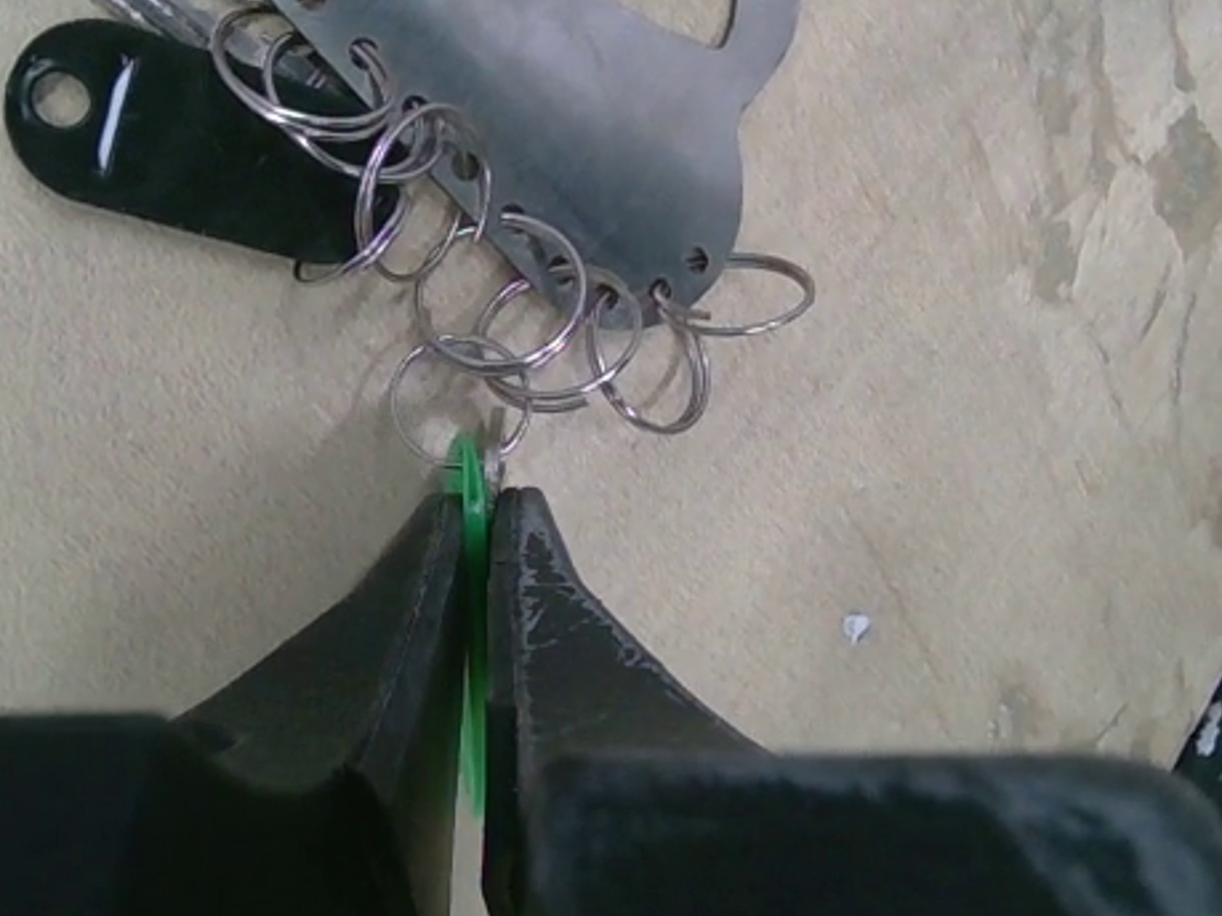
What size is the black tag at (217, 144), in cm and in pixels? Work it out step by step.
Actual size ≈ 4.2 cm
Edges: (6, 87), (355, 182)
Apparent size = √((355 - 6)² + (182 - 87)²) = 362 px
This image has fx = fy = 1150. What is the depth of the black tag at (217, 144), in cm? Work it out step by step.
Distance = focal length · actual size / apparent size = 1150 · 4.2 / 362 = 13.3 cm
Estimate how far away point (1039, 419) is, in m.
0.217
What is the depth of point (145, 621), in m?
0.141
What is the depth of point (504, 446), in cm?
16.3
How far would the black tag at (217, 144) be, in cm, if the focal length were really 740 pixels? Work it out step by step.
Distance = focal length · actual size / apparent size = 740 · 4.2 / 362 = 8.6 cm
